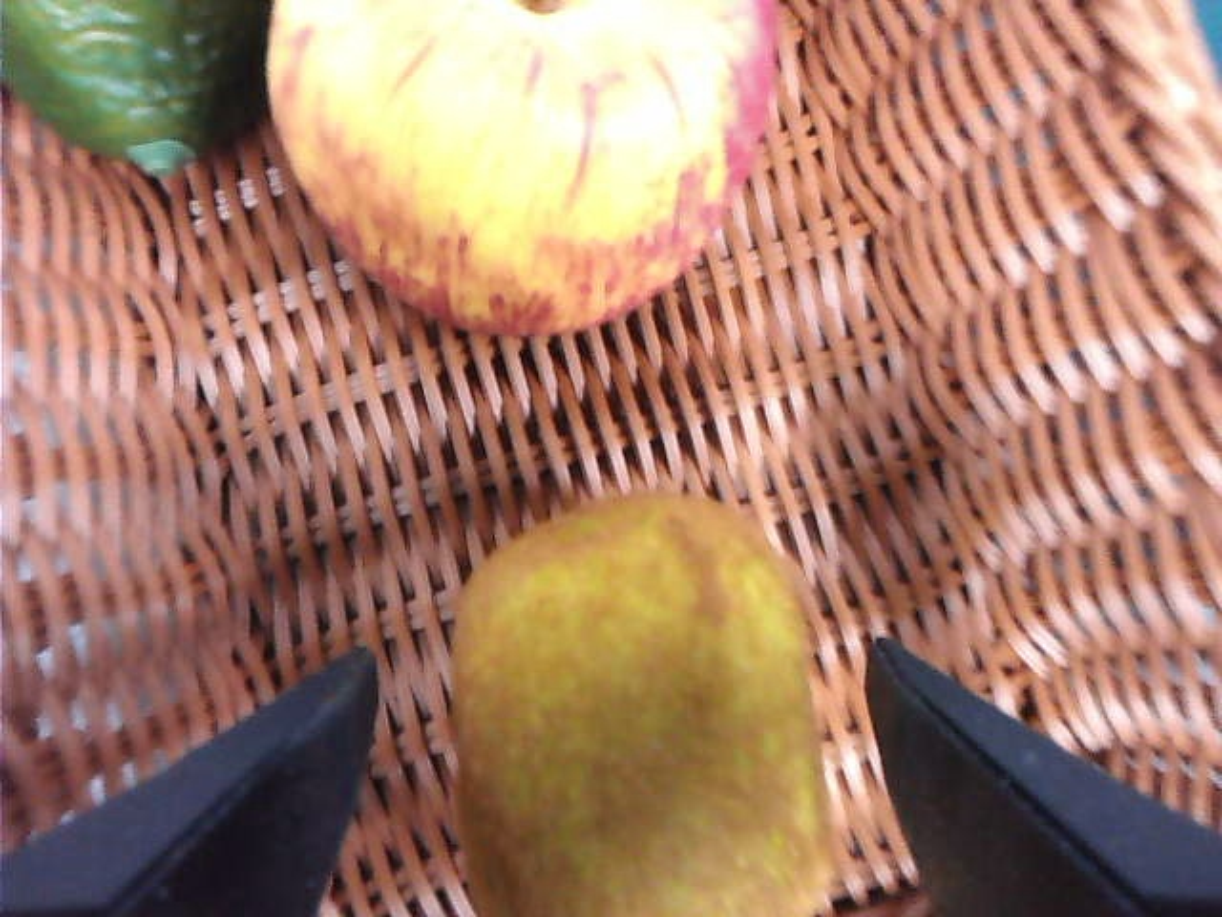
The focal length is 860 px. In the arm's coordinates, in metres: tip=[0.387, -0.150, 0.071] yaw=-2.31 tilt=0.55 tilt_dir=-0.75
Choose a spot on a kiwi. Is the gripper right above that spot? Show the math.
Kiwi: pixel (642, 717)
Spot straight below the gripper: (632, 668)
Offset right in the picture ≈ 0.001 m
Offset up in the picture ≈ -0.006 m
Picture right, in the arm's axes = (cos(yaw), sin(yaw)) = (cos(-2.31), sin(-2.31)) = (-0.674, -0.739)
Picture up, in the arm's axes = (-sin(yaw), cos(yaw)) = (0.739, -0.674)
Move = offset right · picture right + offset up · picture up = 0.001 · (-0.674, -0.739) + (-0.006) · (0.739, -0.674) = (-0.005, 0.003) m
Target = tip + move = (0.387, -0.150) + (-0.005, 0.003) = (0.382, -0.147) m
Distance to move = √((-0.005)² + 0.003²) = 0.006 m
Lined up (within 0.02 m)? 0.006 < 0.02, so yes
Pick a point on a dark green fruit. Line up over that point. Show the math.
Dark green fruit: pixel (123, 79)
Spot straight below the gripper: (632, 668)
Offset right in the picture ≈ -0.075 m
Offset up in the picture ≈ 0.087 m
Picture right, in the arm's axes = (cos(yaw), sin(yaw)) = (cos(-2.31), sin(-2.31)) = (-0.674, -0.739)
Picture up, in the arm's axes = (-sin(yaw), cos(yaw)) = (0.739, -0.674)
Move = offset right · picture right + offset up · picture up = -0.075 · (-0.674, -0.739) + 0.087 · (0.739, -0.674) = (0.115, -0.003) m
Target = tip + move = (0.387, -0.150) + (0.115, -0.003) = (0.502, -0.153) m
Distance to move = √(0.115² + (-0.003)²) = 0.115 m
Lined up before moving (within 0.02 m)? 0.115 ≥ 0.02, so no
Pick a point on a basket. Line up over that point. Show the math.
Basket: pixel (955, 381)
Spot straight below the gripper: (632, 668)
Offset right in the picture ≈ 0.060 m
Offset up in the picture ≈ 0.050 m
Picture right, in the arm's axes = (cos(yaw), sin(yaw)) = (cos(-2.31), sin(-2.31)) = (-0.674, -0.739)
Picture up, in the arm's axes = (-sin(yaw), cos(yaw)) = (0.739, -0.674)
Move = offset right · picture right + offset up · picture up = 0.060 · (-0.674, -0.739) + 0.050 · (0.739, -0.674) = (-0.003, -0.078) m
Target = tip + move = (0.387, -0.150) + (-0.003, -0.078) = (0.384, -0.228) m
Distance to move = √((-0.003)² + (-0.078)²) = 0.078 m
Lined up before moving (within 0.02 m)? 0.078 ≥ 0.02, so no
